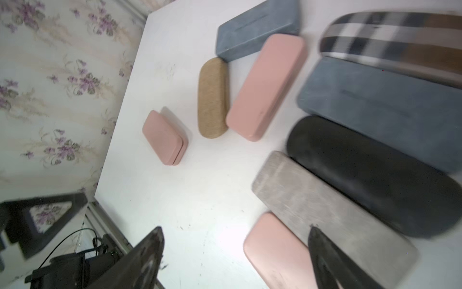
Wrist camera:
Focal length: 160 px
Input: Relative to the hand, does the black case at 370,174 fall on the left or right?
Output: right
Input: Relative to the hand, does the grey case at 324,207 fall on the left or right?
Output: right
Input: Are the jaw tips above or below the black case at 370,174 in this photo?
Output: The jaw tips appear below the black case at 370,174 in the photo.
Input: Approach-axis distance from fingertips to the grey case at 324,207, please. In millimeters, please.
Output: Still 69 millimeters.
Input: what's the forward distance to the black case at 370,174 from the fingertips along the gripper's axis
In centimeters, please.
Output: 7.2 centimeters ahead.
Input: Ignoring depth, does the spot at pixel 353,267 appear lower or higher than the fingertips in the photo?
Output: The spot at pixel 353,267 is lower in the photo.
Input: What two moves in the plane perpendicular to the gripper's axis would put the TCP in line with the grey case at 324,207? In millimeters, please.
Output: Go 102 millimeters right and 51 millimeters down.
